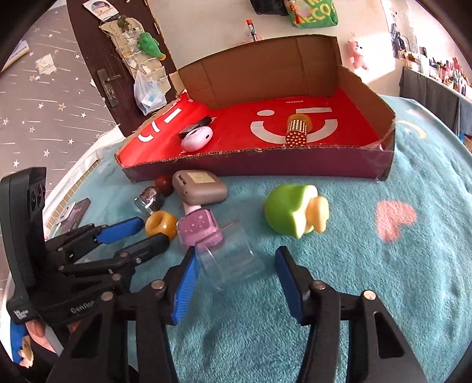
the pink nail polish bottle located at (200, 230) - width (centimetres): 3.5
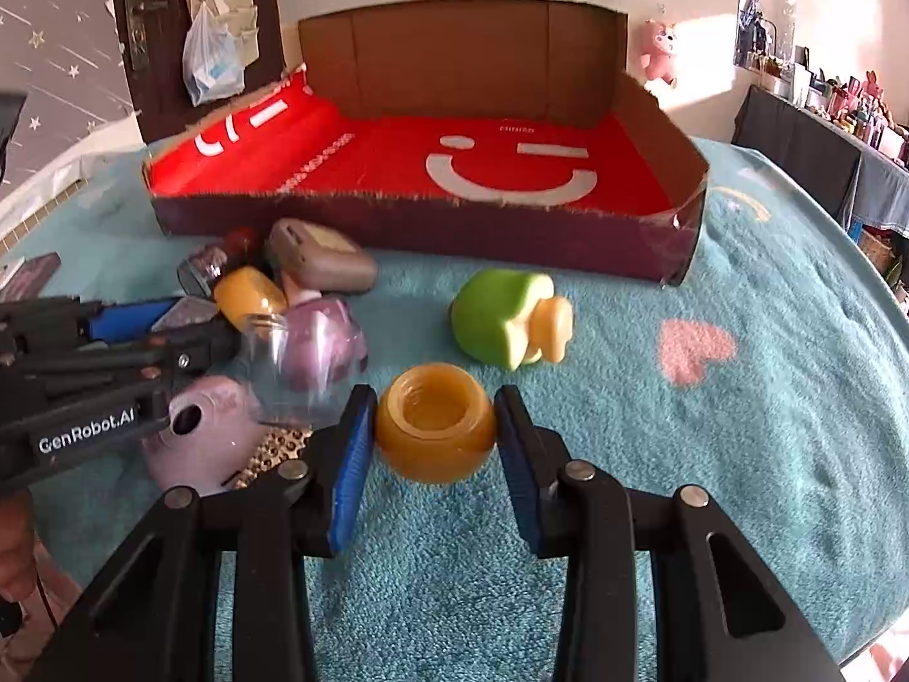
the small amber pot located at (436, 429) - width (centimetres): 3.3
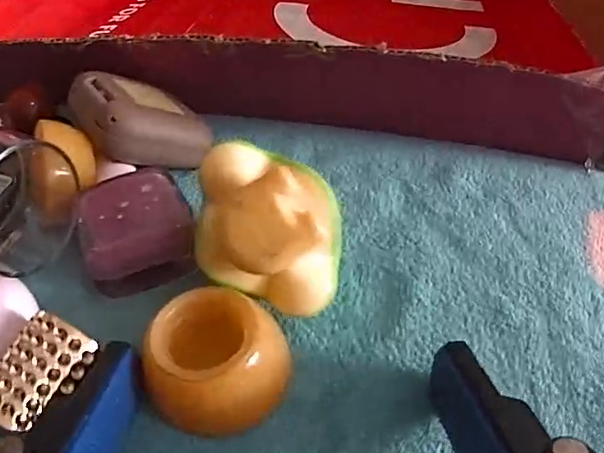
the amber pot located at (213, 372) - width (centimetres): 3.6
